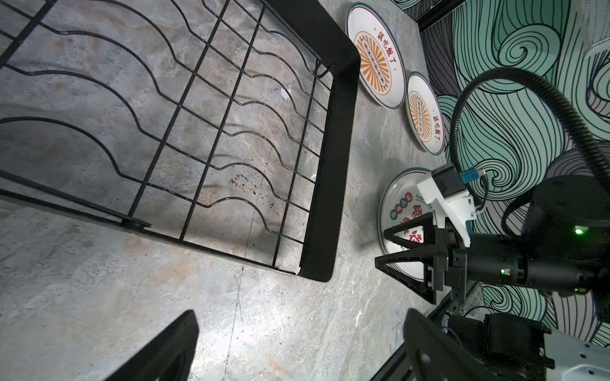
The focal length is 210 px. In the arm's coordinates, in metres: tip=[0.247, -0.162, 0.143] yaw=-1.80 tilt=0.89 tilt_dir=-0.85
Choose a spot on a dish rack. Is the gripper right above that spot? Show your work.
Dish rack: pixel (176, 114)
Going straight down, the gripper lands at: (212, 281)
Gap right in the image: about -0.047 m
Gap up in the image: about 0.139 m
Image right, in the arm's axes = (cos(yaw), sin(yaw)) = (cos(-1.80), sin(-1.80)) = (-0.227, -0.974)
Image up, in the arm's axes = (-sin(yaw), cos(yaw)) = (0.974, -0.227)
Move = gap right * image right + gap up * image up = -0.047 * (-0.227, -0.974) + 0.139 * (0.974, -0.227) = (0.146, 0.014) m
Goal = tip + move = (0.247, -0.162) + (0.146, 0.014) = (0.393, -0.148) m
Length of the move = sqrt(0.146^2 + 0.014^2) = 0.147 m
Lined up (within 0.02 m)? 0.147 >= 0.02, so no
